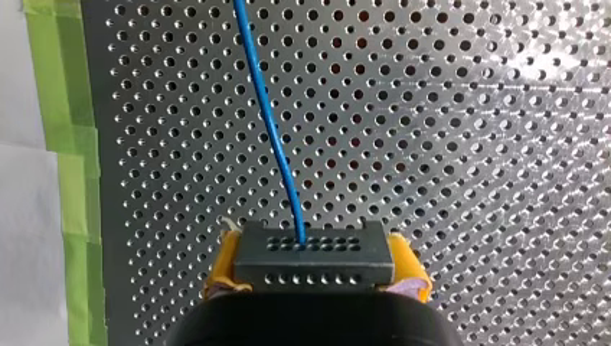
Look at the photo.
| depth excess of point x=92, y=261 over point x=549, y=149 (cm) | 7.6 |
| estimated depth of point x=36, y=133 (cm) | 40.1 |
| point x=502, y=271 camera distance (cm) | 39.1 |
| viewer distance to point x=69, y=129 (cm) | 39.6 |
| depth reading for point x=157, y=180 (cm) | 40.1 |
